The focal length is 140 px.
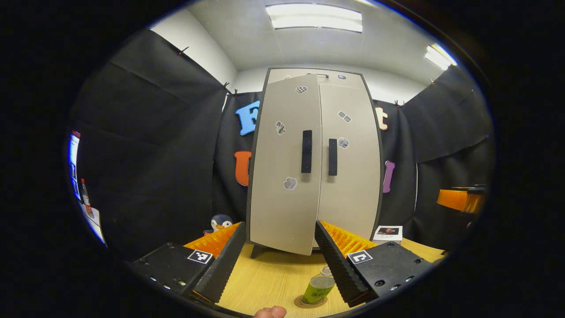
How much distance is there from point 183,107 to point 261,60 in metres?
1.58

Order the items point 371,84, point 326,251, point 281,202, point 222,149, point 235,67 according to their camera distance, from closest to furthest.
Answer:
point 326,251, point 281,202, point 222,149, point 371,84, point 235,67

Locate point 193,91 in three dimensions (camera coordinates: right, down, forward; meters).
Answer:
(-0.630, -0.564, 0.754)

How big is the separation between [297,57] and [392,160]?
1910 millimetres

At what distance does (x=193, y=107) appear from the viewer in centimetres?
78.4

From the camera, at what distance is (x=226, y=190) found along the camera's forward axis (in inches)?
39.58

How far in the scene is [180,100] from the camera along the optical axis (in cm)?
66.4

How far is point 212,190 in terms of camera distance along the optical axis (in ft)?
3.28

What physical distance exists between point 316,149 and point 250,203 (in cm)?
29.9

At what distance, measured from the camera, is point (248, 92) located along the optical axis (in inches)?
45.88

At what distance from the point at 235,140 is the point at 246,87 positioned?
109.9 cm

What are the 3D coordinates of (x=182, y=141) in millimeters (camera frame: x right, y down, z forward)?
(-630, -139, 730)

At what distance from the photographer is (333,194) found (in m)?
0.40

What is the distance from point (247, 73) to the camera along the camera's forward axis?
5.561 feet

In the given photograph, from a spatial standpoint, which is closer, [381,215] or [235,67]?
[381,215]

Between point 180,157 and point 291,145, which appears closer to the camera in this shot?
point 291,145

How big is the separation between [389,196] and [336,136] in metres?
0.84

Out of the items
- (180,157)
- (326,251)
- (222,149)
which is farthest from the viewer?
(222,149)

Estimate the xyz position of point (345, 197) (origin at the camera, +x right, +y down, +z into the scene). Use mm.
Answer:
(201, 131, 399)

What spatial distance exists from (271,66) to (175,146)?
1.92 metres

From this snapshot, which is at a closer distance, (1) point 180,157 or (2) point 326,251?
(2) point 326,251

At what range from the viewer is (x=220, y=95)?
1.04m

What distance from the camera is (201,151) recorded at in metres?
0.89
